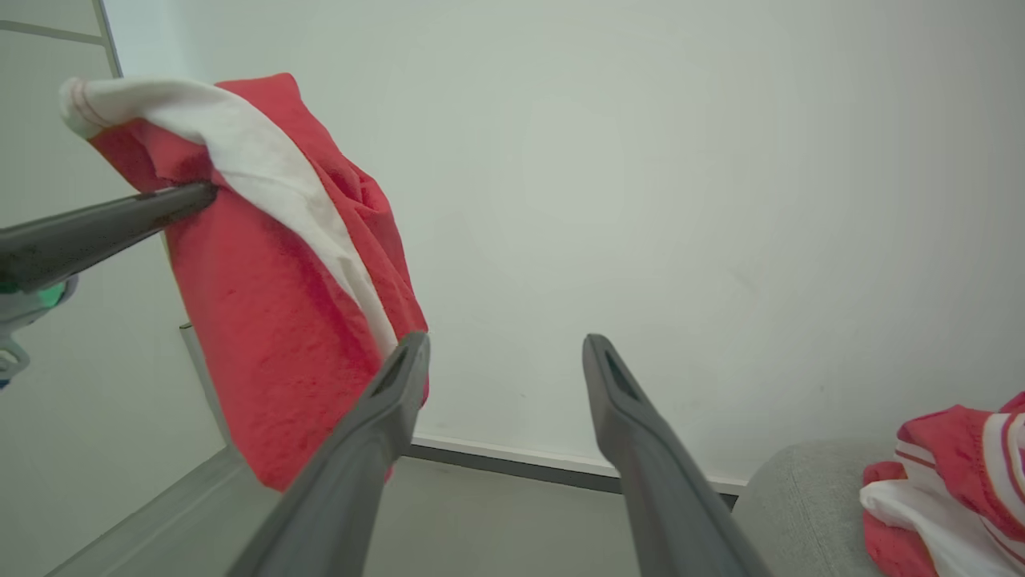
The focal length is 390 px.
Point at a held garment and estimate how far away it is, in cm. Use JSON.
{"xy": [272, 320], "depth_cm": 16.9}
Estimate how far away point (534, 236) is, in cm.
63.3
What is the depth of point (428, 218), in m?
0.684
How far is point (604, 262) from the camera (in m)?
0.610
